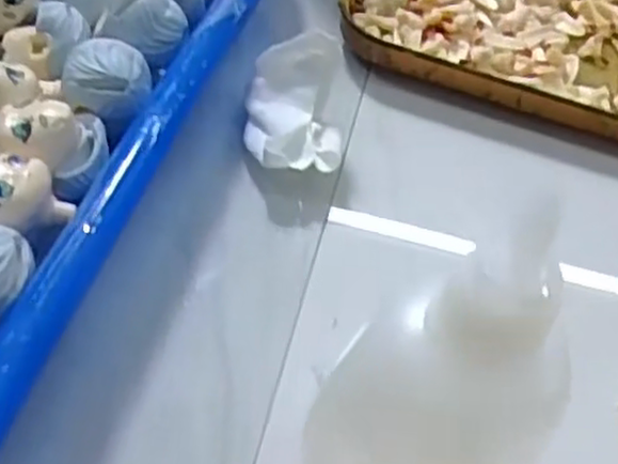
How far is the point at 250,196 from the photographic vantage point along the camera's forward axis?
22.1cm

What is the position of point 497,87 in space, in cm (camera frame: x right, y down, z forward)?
(5.9, -4.5, 24.4)

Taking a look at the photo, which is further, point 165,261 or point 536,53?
point 536,53

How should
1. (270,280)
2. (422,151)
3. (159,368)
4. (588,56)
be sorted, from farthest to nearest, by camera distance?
(588,56) > (422,151) > (270,280) > (159,368)

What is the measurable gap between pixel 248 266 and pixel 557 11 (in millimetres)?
160

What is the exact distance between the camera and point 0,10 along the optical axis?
8.29 inches

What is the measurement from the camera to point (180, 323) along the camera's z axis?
189 mm

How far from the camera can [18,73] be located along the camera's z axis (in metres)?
0.193

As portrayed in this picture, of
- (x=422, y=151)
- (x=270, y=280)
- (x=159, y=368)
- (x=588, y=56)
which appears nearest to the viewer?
(x=159, y=368)

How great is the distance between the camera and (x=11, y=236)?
157mm

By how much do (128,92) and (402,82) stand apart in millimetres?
99

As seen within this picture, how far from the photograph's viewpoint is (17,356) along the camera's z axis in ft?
0.480

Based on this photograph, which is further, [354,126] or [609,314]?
[354,126]

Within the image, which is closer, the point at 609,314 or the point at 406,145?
the point at 609,314

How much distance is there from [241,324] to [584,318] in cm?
9.2

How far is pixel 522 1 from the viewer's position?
272 millimetres

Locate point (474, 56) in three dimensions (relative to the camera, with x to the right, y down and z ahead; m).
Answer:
(0.052, -0.056, 0.247)

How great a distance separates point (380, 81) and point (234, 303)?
100mm

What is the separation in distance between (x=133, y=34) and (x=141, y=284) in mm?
70

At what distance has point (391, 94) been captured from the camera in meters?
0.254

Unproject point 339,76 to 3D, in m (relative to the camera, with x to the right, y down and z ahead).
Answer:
(0.010, -0.051, 0.254)

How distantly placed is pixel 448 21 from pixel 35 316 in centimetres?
16.9

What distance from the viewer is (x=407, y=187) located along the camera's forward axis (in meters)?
0.230
